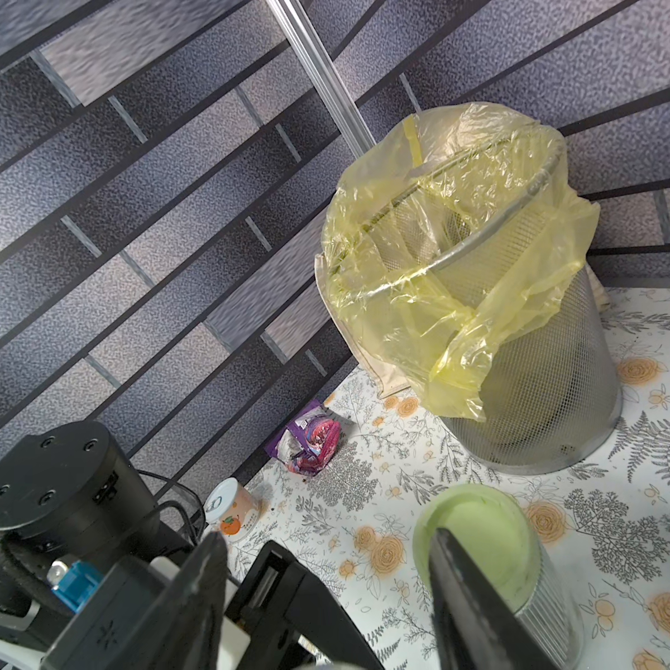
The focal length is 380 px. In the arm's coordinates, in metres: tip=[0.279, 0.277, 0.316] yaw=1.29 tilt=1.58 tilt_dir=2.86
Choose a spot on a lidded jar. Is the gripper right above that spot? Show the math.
Lidded jar: pixel (501, 540)
Where the gripper would land: below the image
Offset right in the image ≈ 0.021 m
Offset up in the image ≈ 0.106 m
Image right, in the arm's axes = (cos(yaw), sin(yaw)) = (cos(1.29), sin(1.29)) = (0.277, 0.961)
Image up, in the arm's axes = (-sin(yaw), cos(yaw)) = (-0.961, 0.277)
Move = offset right × image right + offset up × image up = 0.021 × (0.277, 0.961) + 0.106 × (-0.961, 0.277) = (-0.096, 0.050) m
Goal = tip + move = (0.279, 0.277) + (-0.096, 0.050) = (0.183, 0.327) m
Length of the move = √((-0.096)² + 0.050²) = 0.108 m
Lined up (within 0.02 m)? 0.108 ≥ 0.02, so no
